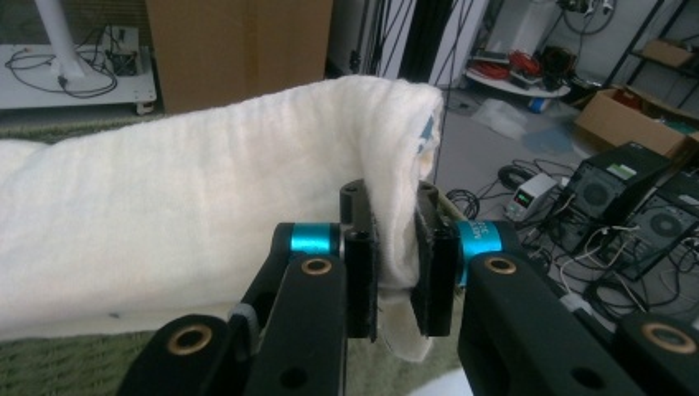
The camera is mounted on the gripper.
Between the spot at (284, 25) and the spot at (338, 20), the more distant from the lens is the spot at (338, 20).
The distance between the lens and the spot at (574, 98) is 2.64 metres.
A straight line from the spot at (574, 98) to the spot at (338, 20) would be 1.82 metres long.
